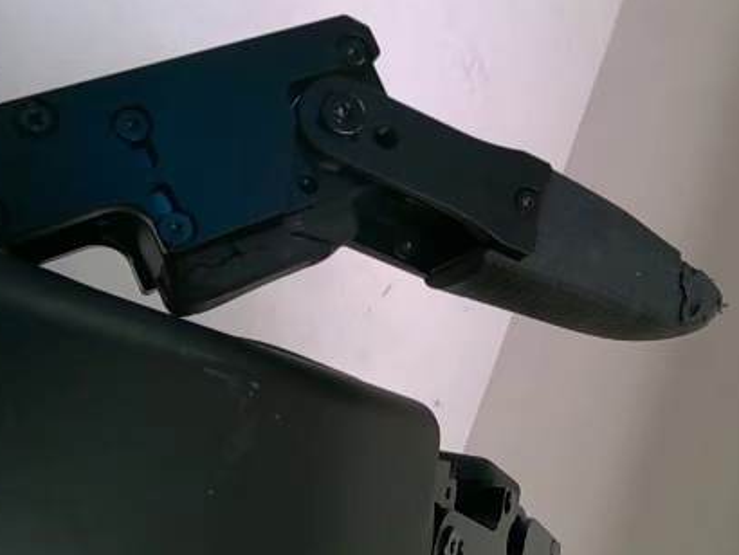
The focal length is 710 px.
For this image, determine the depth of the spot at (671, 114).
Roughly 61.9 centimeters.
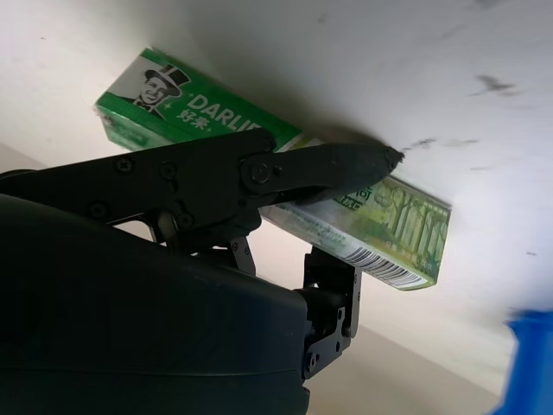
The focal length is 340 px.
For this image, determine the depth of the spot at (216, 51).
Roughly 11.4 centimeters.
